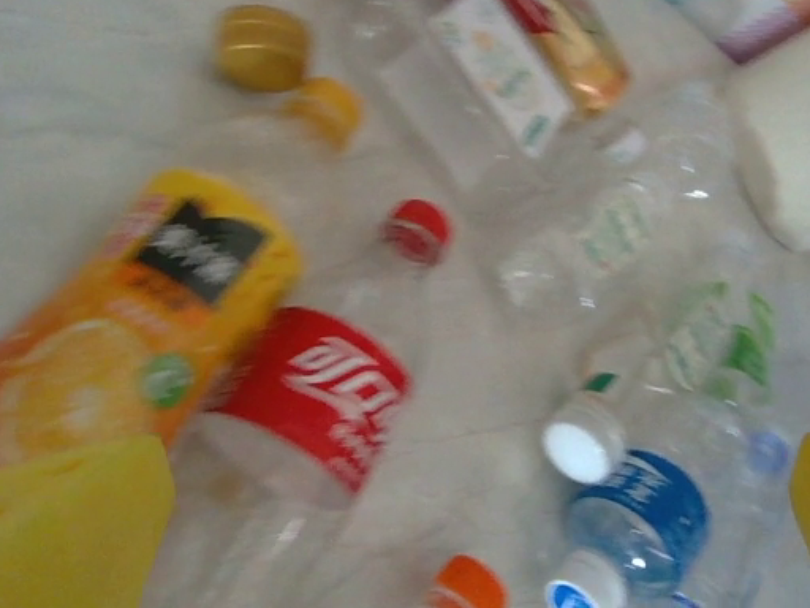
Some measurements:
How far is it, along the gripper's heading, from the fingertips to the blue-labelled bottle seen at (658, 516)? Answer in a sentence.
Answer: Along the tool axis, the blue-labelled bottle seen at (658, 516) sits beyond the tool tip by 142 millimetres.
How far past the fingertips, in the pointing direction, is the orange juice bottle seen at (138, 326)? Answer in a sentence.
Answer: The approach-axis offset between the TCP and the orange juice bottle seen at (138, 326) is 75 millimetres.
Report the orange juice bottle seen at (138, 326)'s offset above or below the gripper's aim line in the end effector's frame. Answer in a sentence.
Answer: The gripper's vertical error to the orange juice bottle seen at (138, 326), expressed in its own frame, is 27 millimetres down.
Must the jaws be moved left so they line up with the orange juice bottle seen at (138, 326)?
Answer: Yes
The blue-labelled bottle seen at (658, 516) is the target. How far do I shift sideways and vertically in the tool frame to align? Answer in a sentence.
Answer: In the gripper's frame, pointing the fingers straight at the blue-labelled bottle seen at (658, 516) calls for a shift of 89 millimetres to the right and 185 millimetres down.
